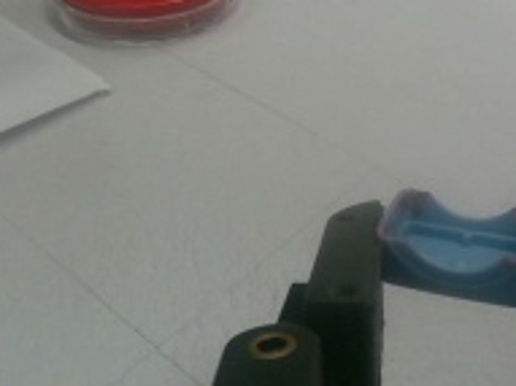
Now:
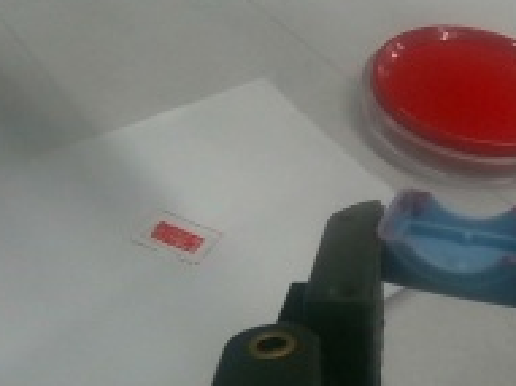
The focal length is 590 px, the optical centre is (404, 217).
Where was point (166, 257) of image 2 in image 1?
out of view
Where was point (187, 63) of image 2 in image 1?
out of view
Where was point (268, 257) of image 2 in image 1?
out of view
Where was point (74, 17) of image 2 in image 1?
out of view
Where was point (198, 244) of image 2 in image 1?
out of view
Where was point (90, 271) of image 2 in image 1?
out of view
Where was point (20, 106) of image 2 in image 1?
out of view
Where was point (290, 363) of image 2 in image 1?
on the gripper
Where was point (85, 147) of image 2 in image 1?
out of view
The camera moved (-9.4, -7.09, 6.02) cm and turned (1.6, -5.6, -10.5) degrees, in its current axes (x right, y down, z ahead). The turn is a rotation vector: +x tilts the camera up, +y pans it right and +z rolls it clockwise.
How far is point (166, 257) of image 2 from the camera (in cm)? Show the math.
In image 1: out of view, so can't triangulate
Estimated depth ≈ 15.9 cm
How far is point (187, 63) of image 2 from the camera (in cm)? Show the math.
In image 1: out of view, so can't triangulate
Estimated depth ≈ 22.3 cm
